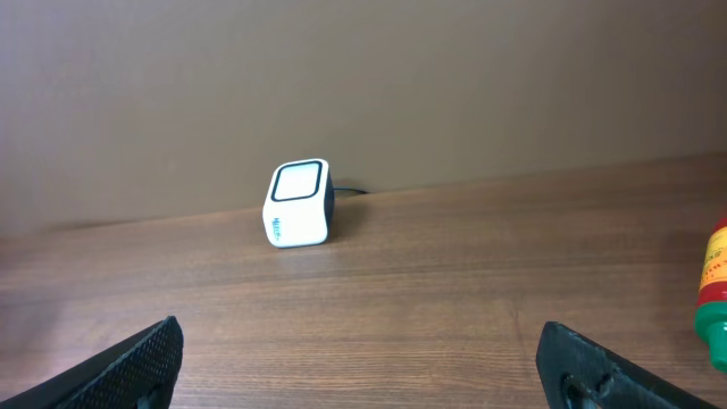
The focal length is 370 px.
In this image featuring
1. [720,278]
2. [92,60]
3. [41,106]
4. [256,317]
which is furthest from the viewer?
[41,106]

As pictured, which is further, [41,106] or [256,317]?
[41,106]

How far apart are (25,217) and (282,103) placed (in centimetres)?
64.7

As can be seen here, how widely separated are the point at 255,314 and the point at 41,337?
0.903 ft

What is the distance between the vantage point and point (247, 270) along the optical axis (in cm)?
49.1

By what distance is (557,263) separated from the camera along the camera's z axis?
1.277ft

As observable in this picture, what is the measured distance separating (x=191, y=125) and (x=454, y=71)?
443 mm

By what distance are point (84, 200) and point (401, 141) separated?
64.7 centimetres

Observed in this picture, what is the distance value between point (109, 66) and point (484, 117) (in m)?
0.611

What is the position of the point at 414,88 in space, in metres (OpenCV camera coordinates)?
(0.081, -0.173, 0.553)

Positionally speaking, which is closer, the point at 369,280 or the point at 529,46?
the point at 369,280

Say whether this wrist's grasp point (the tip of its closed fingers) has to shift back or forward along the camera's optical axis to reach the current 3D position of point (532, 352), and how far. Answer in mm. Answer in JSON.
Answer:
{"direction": "forward", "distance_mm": 203}

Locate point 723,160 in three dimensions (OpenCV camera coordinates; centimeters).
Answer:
(50.6, -5.9, 51.0)

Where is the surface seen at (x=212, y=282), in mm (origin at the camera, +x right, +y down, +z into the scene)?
(-193, 103, 481)

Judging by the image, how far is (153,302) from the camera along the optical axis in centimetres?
46.7

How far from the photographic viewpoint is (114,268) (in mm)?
569

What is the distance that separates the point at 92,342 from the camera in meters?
0.417

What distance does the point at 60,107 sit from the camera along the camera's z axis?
649mm

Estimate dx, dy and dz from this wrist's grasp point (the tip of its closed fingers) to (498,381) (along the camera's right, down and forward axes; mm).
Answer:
(107, 102, 187)

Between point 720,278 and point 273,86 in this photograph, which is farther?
point 273,86

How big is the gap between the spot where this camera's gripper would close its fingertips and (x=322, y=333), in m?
0.287

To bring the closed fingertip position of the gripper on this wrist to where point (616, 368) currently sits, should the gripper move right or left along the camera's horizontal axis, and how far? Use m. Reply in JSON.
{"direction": "right", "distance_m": 0.048}

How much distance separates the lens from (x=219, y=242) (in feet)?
1.912

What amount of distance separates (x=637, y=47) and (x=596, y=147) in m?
0.140

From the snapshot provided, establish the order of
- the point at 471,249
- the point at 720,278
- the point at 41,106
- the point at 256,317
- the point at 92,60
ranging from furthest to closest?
1. the point at 41,106
2. the point at 92,60
3. the point at 471,249
4. the point at 256,317
5. the point at 720,278

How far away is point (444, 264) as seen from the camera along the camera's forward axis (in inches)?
16.66

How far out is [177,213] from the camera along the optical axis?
0.719m
